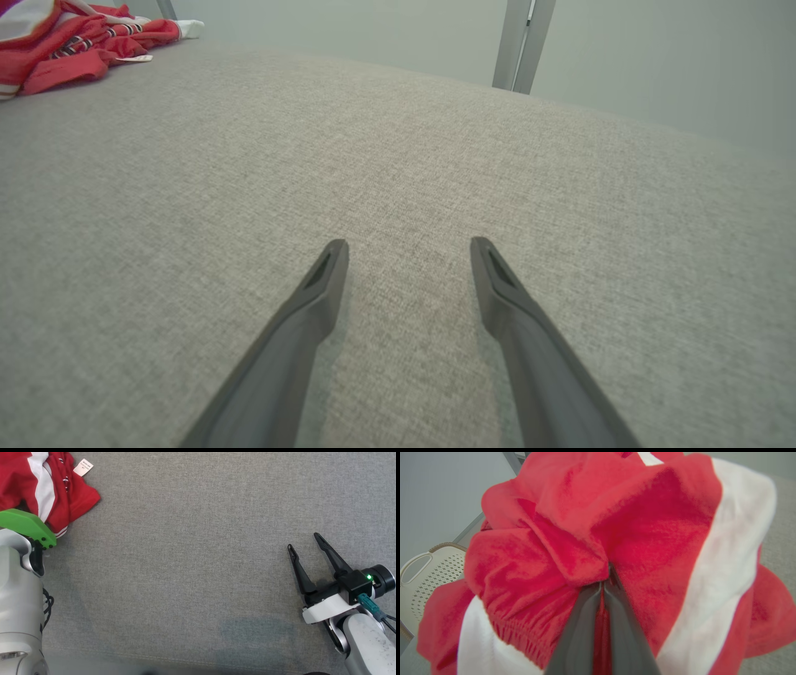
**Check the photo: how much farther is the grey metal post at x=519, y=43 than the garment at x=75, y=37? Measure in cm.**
25

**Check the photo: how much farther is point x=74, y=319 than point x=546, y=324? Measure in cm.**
3

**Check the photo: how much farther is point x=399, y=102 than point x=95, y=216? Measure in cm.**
9

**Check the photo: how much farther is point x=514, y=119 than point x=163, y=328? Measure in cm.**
11

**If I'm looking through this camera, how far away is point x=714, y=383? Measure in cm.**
9

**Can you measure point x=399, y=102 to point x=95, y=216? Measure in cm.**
19

